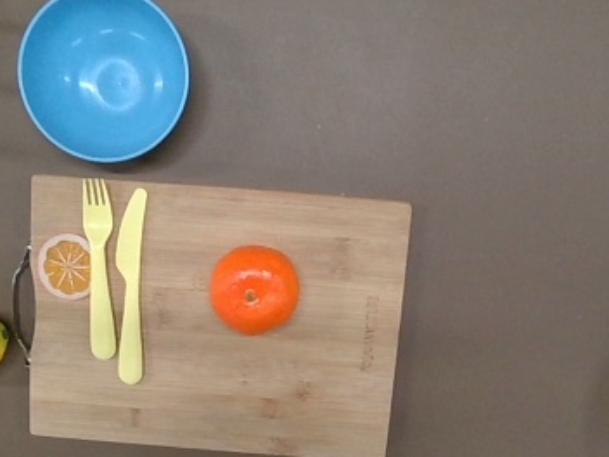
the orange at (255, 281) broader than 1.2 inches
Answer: yes
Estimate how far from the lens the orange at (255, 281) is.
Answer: 21.1 inches
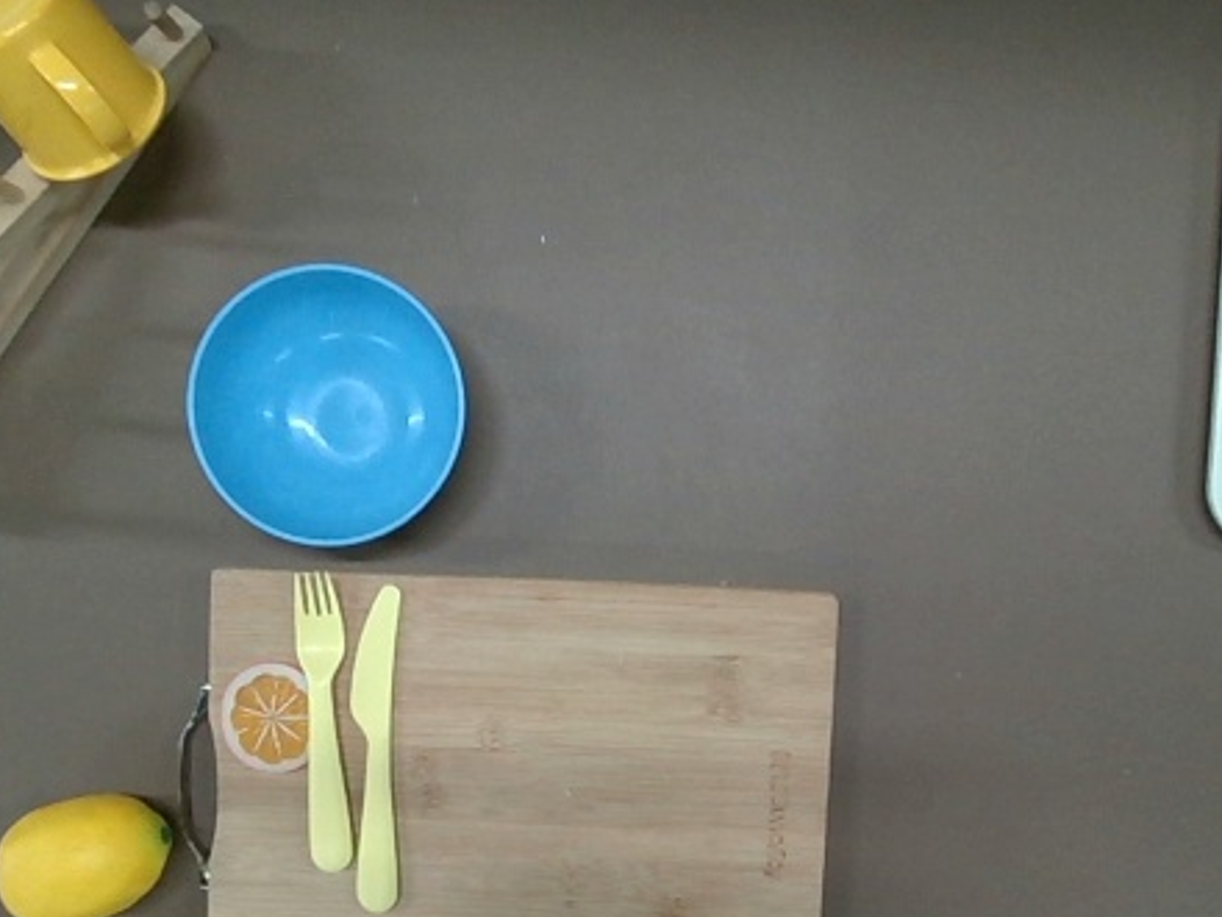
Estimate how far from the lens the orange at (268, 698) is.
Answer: 22.2 inches
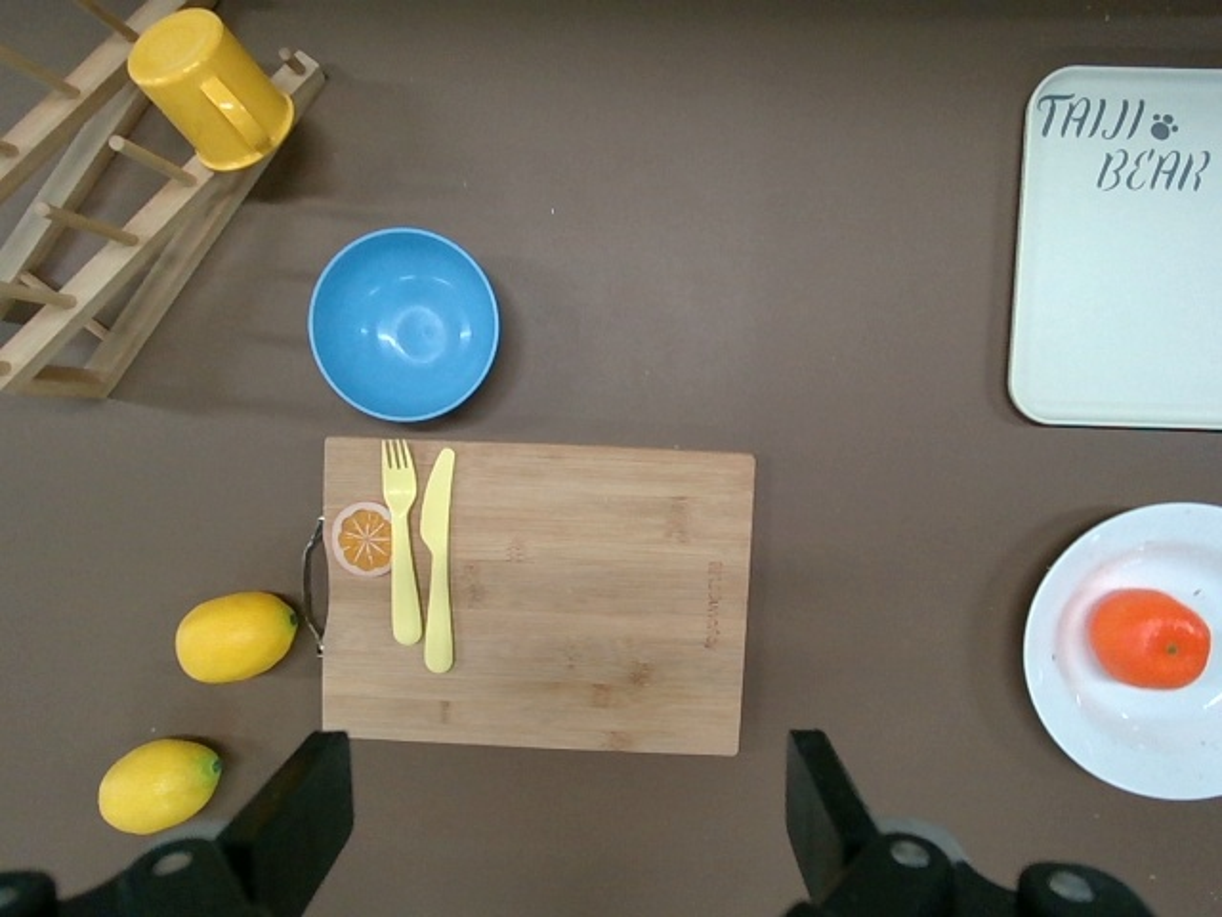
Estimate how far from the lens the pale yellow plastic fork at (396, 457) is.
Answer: 22.0 inches
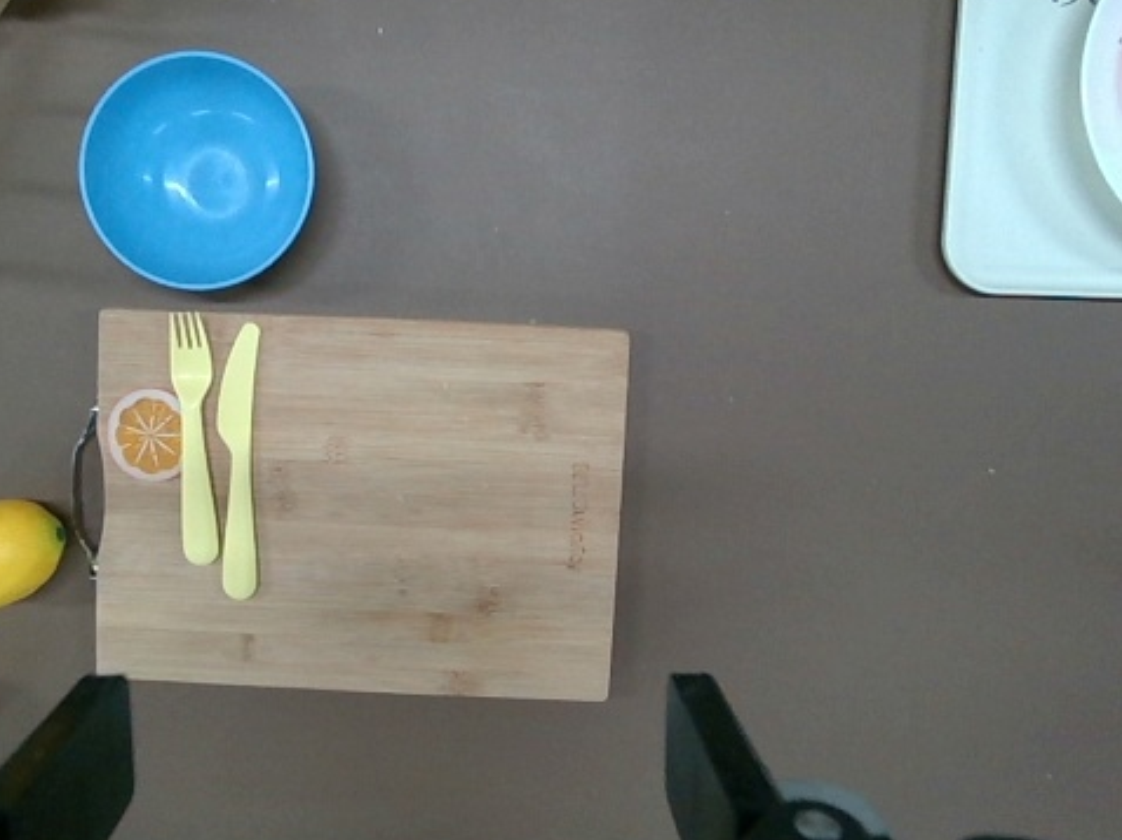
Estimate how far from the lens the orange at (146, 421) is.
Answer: 22.2 inches
